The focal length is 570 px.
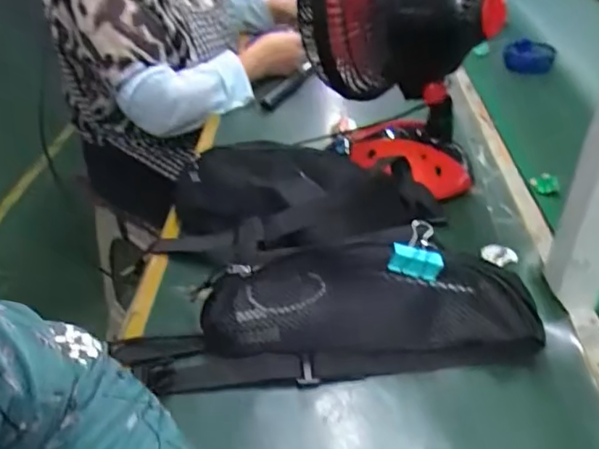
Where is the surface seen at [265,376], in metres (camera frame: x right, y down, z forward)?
(-0.029, 0.130, 0.482)

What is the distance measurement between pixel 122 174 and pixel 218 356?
0.65m

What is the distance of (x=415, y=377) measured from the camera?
0.48 meters

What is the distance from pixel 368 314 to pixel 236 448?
15.6 centimetres

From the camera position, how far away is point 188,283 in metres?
0.58

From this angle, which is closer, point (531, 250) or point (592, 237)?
point (592, 237)

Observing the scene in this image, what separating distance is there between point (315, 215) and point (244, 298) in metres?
0.13

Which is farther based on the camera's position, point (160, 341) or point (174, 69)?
point (174, 69)

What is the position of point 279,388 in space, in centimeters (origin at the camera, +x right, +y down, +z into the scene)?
(-1.7, 13.8, 47.4)

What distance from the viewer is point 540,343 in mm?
474

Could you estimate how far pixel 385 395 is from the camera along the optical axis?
0.47 m

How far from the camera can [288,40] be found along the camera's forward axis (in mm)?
983

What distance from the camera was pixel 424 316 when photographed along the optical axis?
488 millimetres

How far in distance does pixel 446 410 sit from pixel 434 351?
0.05 metres

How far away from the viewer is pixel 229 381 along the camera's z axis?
0.48 metres

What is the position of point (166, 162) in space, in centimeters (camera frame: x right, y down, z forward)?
(-23.0, -10.7, 98.0)

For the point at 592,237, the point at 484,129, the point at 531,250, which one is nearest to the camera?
the point at 592,237

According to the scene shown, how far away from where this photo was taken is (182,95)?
90.7cm

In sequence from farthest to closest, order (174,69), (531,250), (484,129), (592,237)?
1. (174,69)
2. (484,129)
3. (531,250)
4. (592,237)

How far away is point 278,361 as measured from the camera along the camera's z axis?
1.600ft

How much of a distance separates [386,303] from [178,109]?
0.57 m

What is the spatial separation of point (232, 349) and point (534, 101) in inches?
34.90

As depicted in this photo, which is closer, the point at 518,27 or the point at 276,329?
the point at 276,329
